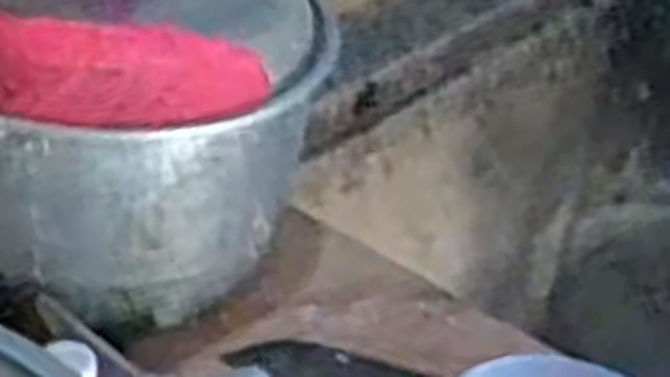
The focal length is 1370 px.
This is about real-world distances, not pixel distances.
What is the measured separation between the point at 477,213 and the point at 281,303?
0.847 m

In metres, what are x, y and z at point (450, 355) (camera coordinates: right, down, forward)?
(0.084, 0.122, 1.010)

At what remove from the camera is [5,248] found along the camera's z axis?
0.861m

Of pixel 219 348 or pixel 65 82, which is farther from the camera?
pixel 219 348

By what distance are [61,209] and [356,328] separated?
267mm

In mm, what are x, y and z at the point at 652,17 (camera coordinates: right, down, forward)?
(418, -226, 1853)

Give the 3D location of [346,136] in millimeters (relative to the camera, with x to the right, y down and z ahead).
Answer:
(12, -58, 1521)

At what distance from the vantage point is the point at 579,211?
2082 mm

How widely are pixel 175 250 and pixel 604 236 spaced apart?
132.4 centimetres

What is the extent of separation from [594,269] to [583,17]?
0.491 m

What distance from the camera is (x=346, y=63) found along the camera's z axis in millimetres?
1481

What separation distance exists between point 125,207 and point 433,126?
81.9cm

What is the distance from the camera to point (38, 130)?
0.807 metres

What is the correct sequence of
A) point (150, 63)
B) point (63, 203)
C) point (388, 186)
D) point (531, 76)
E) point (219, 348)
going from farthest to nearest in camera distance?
point (531, 76) → point (388, 186) → point (219, 348) → point (63, 203) → point (150, 63)

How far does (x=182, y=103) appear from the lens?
31.56 inches

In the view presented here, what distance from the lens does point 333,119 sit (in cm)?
148.8

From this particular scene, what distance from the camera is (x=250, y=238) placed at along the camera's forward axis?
0.940 metres

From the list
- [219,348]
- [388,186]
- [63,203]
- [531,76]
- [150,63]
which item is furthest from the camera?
[531,76]

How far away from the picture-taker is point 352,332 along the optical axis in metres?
0.986

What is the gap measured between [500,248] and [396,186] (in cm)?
30.4

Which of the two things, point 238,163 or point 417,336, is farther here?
point 417,336

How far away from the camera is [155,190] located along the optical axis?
850mm

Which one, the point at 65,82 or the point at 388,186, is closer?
the point at 65,82
